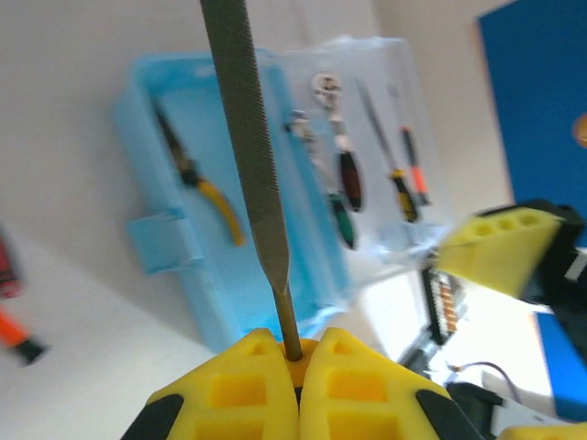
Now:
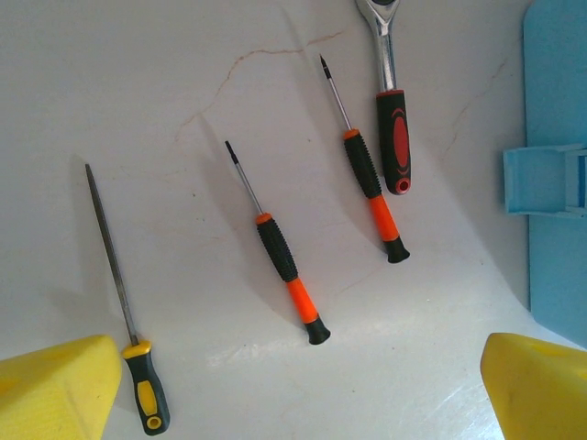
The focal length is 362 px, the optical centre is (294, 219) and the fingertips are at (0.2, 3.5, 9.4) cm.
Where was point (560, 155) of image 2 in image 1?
[160, 222]
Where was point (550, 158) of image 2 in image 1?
[157, 225]
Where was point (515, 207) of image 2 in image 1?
[150, 268]
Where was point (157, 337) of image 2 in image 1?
out of view
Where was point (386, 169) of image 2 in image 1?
out of view
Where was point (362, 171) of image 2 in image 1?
out of view
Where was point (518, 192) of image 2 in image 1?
[147, 255]
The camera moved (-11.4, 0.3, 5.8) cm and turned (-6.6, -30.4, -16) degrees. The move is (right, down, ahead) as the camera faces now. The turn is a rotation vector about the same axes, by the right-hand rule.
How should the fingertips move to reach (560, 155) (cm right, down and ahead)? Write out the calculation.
Same point in image 1: (160, 222)
Lens distortion: small
With the camera's turn undone = (160, 222) rotated by (6.6, 30.4, 16) degrees = (366, 171)
Shift in x = 366 - 560 = -194 px
Pixels from centre = 366 - 294 = 72 px
Depth = (focal length * move right - pixels from centre * move ahead) / shift = (362 * (-11.4) - 72 * 5.8) / (-194) = (-4126.8 - 417.6) / (-194) = -4544.4 / (-194) = 23.4 cm
Right of the camera: about 17.5 cm
Down from the camera: about -4.2 cm
Offset = (right, down, depth) - fingertips = (17.5, -4.2, 23.4) - (0.2, 3.5, 9.4) = (17.3, -7.7, 14.0) cm
Between the fingers? no
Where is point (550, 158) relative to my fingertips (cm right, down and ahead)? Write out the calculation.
Same point in image 1: (157, 225)
Lens distortion: small
With the camera's turn undone = (157, 225) rotated by (6.6, 30.4, 16) degrees = (363, 174)
Shift in x = 363 - 550 = -187 px
Pixels from centre = 363 - 294 = 69 px
Depth = (focal length * move right - pixels from centre * move ahead) / shift = (362 * (-11.4) - 69 * 5.8) / (-187) = (-4126.8 - 400.2) / (-187) = -4527 / (-187) = 24.2 cm
Right of the camera: about 17.4 cm
Down from the camera: about -4.2 cm
Offset = (right, down, depth) - fingertips = (17.4, -4.2, 24.2) - (0.2, 3.5, 9.4) = (17.2, -7.7, 14.8) cm
Between the fingers? no
